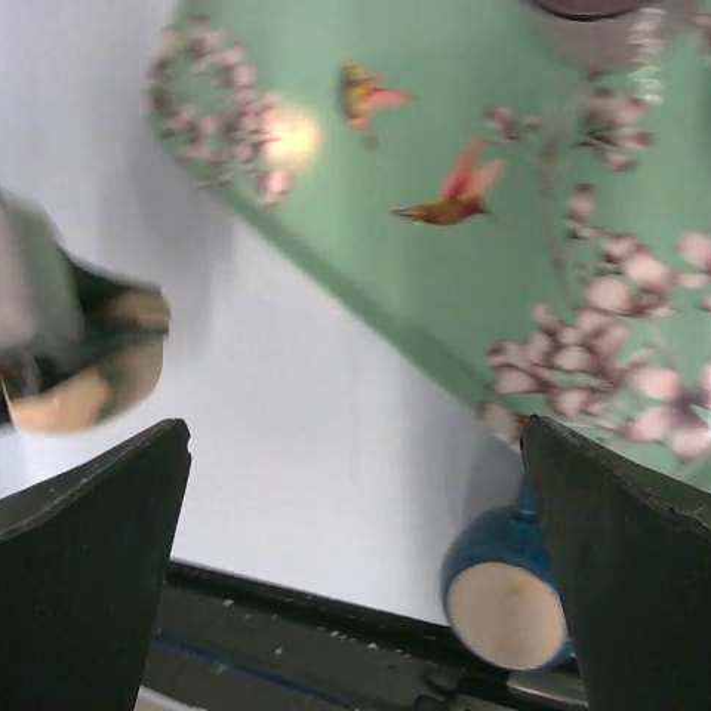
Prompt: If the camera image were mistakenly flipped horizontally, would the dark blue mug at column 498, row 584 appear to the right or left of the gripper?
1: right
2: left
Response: 2

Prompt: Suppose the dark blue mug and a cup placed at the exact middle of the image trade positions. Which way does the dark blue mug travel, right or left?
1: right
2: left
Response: 2

